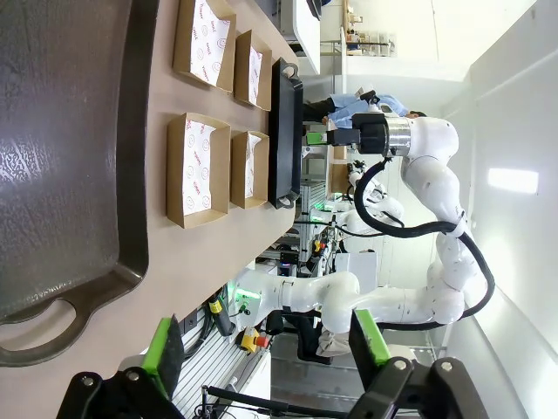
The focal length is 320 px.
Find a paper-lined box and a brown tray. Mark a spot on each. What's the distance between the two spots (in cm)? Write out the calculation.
Paper-lined box: at (193, 207), depth ≈ 45.1 cm
Brown tray: at (76, 60), depth ≈ 22.1 cm
Gap in the image plane ≈ 14.0 cm
Depth gap = 45.1 − 22.1 = 23.0 cm
Straight-line distance = √(gap in the image plane² + depth gap²) = √(14.0² + 23.0²) = 26.9 cm
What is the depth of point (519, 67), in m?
2.19
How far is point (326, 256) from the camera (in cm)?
288.3
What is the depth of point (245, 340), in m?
1.11
